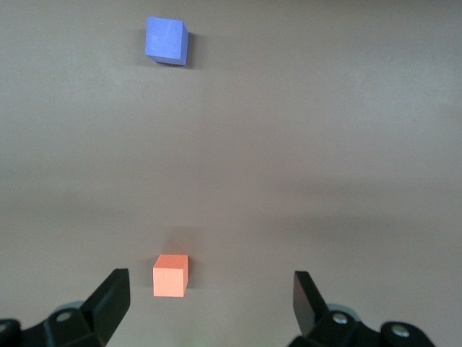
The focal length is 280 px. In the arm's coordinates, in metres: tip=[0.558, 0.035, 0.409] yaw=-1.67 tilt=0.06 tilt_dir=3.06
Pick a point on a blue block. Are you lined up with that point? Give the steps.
Blue block: at (166, 34)
Where the gripper would land: (225, 168)
Gap right in the picture ≈ -0.093 m
Gap up in the picture ≈ 0.237 m
Picture right, in the arm's axes = (cos(yaw), sin(yaw)) = (cos(-1.67), sin(-1.67)) = (-0.099, -0.995)
Picture up, in the arm's axes = (-sin(yaw), cos(yaw)) = (0.995, -0.099)
Move = gap right × picture right + gap up × picture up = -0.093 × (-0.099, -0.995) + 0.237 × (0.995, -0.099) = (0.245, 0.069) m
Goal = tip + move = (0.558, 0.035) + (0.245, 0.069) = (0.803, 0.104) m
Distance to move = √(0.245² + 0.069²) = 0.255 m
Lined up (within 0.02 m)? 0.255 ≥ 0.02, so no
